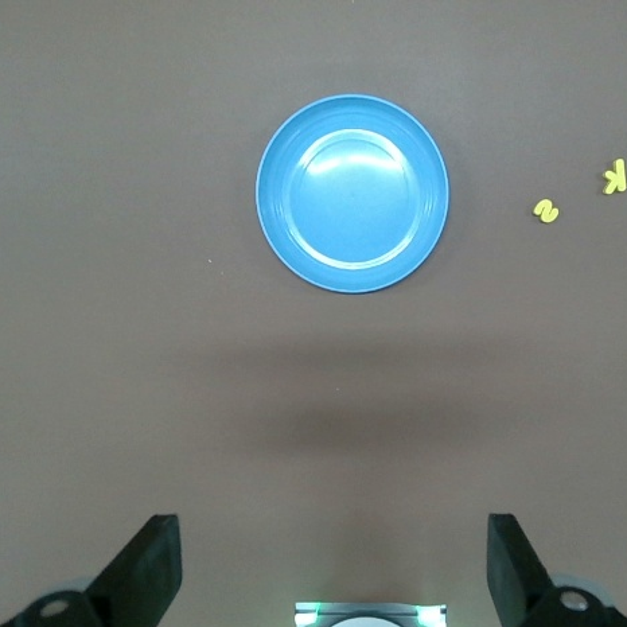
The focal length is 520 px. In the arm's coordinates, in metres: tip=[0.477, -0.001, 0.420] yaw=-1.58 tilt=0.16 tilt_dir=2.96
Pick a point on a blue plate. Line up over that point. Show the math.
Blue plate: at (351, 194)
Where the gripper would land: (369, 290)
Offset right in the image ≈ -0.016 m
Offset up in the image ≈ 0.103 m
Image right, in the arm's axes = (cos(yaw), sin(yaw)) = (cos(-1.58), sin(-1.58)) = (-0.009, -1.000)
Image up, in the arm's axes = (-sin(yaw), cos(yaw)) = (1.000, -0.009)
Move = offset right × image right + offset up × image up = -0.016 × (-0.009, -1.000) + 0.103 × (1.000, -0.009) = (0.103, 0.015) m
Goal = tip + move = (0.477, -0.001) + (0.103, 0.015) = (0.580, 0.014) m
Distance to move = √(0.103² + 0.015²) = 0.104 m
Lined up before the move (within 0.02 m)? 0.104 ≥ 0.02, so no
